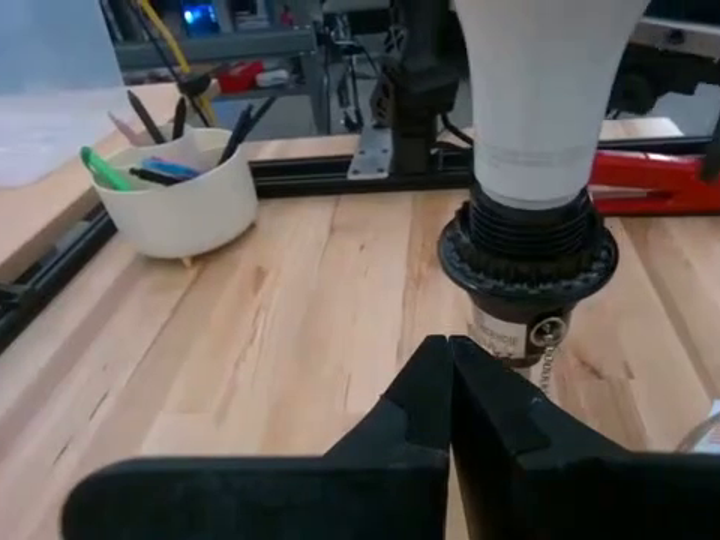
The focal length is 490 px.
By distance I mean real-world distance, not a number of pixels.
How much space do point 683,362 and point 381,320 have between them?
0.824ft

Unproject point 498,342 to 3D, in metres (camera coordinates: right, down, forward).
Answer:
(0.074, 0.039, 0.252)

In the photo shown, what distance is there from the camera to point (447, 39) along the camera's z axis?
247mm

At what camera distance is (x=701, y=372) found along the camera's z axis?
34.2cm

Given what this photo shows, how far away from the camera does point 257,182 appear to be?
0.654 meters

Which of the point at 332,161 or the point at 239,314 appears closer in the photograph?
the point at 239,314

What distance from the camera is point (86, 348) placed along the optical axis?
0.468m

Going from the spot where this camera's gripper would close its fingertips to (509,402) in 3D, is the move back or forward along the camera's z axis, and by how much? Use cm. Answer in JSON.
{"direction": "back", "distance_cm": 3.8}

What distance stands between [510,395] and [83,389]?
17.43 inches

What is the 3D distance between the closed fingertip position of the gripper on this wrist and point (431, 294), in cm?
36.1

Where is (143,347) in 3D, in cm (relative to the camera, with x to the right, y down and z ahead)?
(-19.5, 7.0, 46.0)

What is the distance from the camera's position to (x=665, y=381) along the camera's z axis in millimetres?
342

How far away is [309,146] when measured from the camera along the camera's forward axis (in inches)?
30.07

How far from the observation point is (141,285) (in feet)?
1.750

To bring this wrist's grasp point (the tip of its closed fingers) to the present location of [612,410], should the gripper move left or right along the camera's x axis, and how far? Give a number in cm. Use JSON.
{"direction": "right", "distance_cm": 15.9}

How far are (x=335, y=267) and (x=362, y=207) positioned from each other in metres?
0.117

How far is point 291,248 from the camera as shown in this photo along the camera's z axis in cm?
55.9

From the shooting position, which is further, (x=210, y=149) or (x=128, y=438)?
(x=210, y=149)

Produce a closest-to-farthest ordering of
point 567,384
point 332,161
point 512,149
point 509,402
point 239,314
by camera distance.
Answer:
1. point 509,402
2. point 512,149
3. point 567,384
4. point 239,314
5. point 332,161

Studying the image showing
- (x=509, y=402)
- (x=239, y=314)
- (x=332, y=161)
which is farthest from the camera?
(x=332, y=161)

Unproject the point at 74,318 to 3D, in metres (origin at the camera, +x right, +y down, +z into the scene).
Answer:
(-0.279, 0.048, 0.505)

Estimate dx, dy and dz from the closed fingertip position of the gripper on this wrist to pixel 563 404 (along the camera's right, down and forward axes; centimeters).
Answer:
(12.7, 7.8, 23.1)

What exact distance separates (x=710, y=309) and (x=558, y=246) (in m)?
0.281

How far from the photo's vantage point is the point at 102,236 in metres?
0.611

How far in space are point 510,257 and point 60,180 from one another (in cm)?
72.0

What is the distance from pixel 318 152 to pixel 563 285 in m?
0.582

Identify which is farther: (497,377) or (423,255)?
(423,255)
